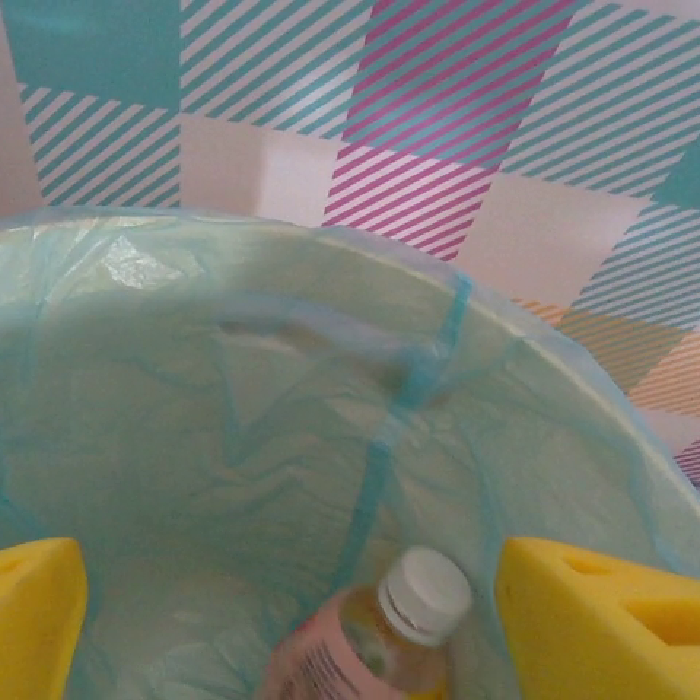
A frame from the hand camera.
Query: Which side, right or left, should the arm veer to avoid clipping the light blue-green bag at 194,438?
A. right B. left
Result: A
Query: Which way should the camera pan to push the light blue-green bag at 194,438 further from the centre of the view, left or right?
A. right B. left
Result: A
